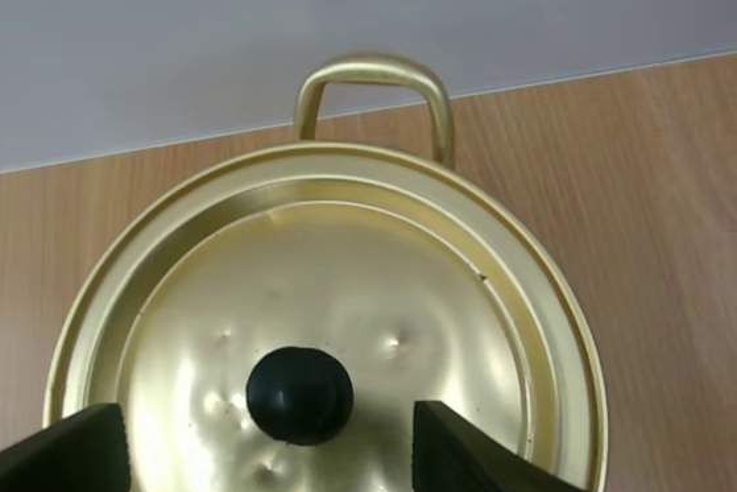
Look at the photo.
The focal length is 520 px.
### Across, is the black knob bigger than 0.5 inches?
yes

